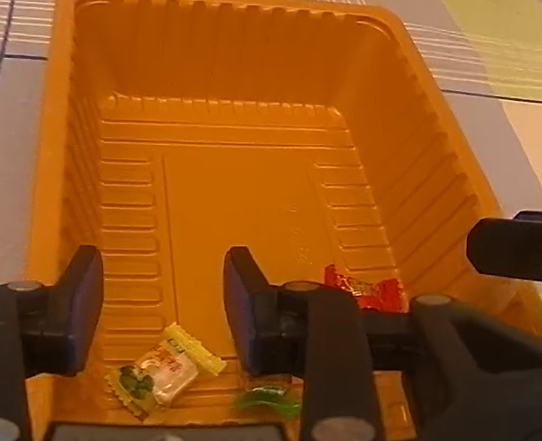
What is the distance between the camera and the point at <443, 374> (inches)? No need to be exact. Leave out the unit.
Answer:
3
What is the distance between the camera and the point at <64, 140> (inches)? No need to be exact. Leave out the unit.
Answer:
10
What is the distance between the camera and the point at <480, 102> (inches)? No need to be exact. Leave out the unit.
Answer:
18
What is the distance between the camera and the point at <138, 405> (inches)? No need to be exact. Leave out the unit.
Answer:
10
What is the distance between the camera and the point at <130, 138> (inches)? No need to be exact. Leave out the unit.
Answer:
14
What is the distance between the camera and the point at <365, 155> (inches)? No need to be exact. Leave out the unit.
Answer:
15
